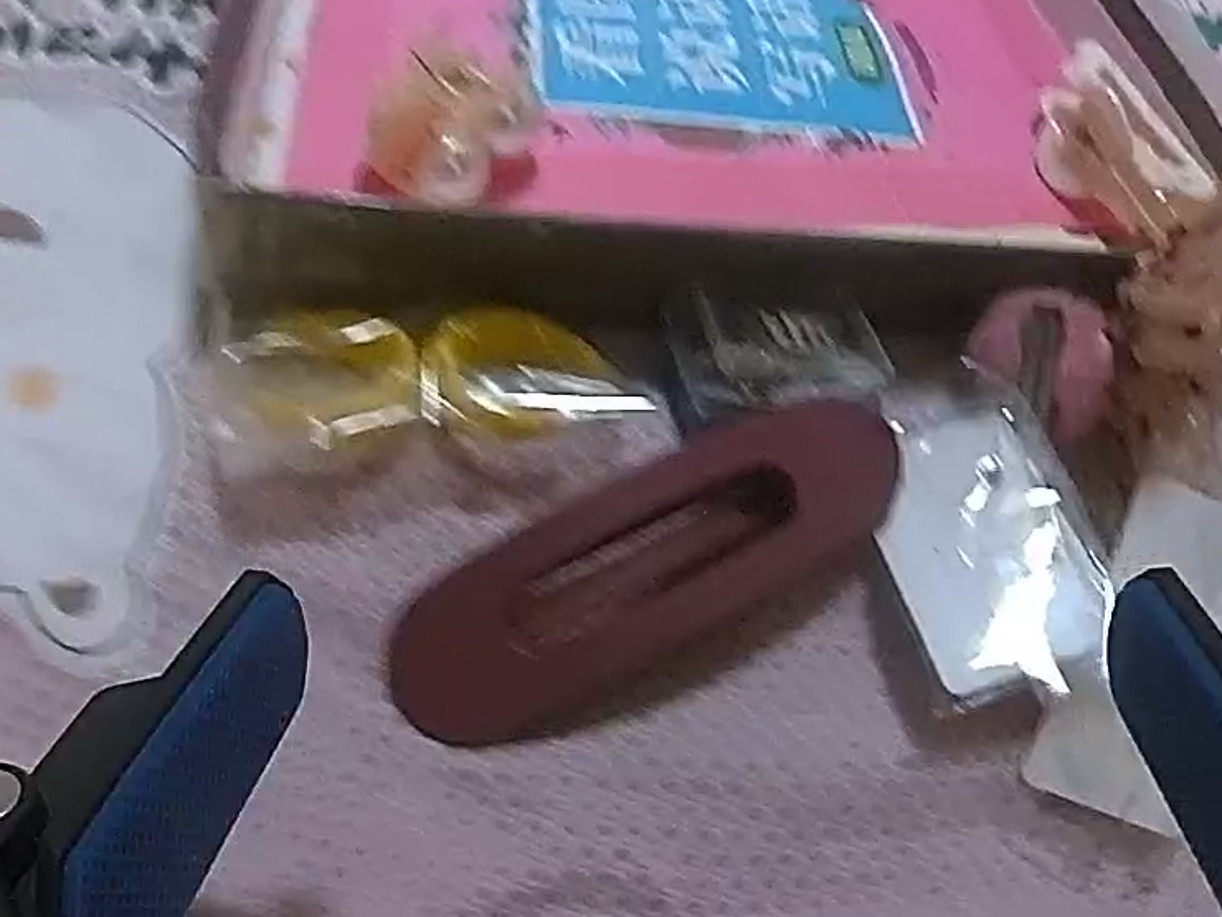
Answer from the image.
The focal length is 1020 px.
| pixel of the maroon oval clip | (646, 565) |
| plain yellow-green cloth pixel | no plain yellow-green cloth in view |
